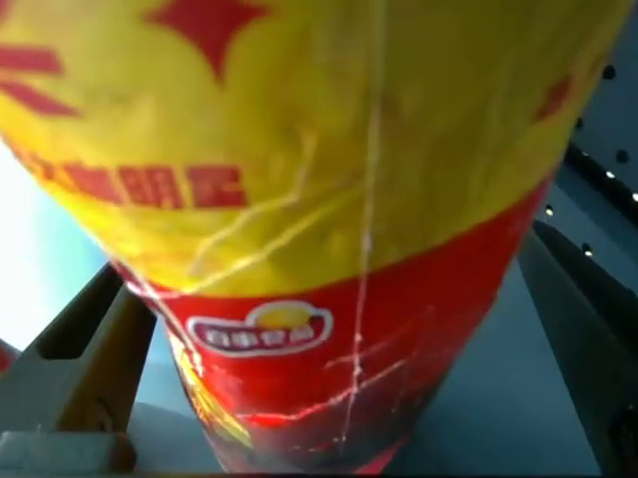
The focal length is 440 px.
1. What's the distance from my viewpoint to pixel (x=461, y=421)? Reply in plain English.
Estimated at 18.3 centimetres.
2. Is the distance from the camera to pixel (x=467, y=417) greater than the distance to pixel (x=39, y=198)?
Nope
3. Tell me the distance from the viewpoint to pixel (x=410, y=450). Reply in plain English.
The camera is 17.9 centimetres from pixel (x=410, y=450).
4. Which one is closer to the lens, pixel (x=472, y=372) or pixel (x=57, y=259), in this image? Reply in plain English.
I'd say pixel (x=472, y=372).
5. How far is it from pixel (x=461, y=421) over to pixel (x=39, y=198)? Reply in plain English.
26.5 centimetres or so.
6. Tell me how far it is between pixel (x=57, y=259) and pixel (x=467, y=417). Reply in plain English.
My estimate is 22.5 centimetres.
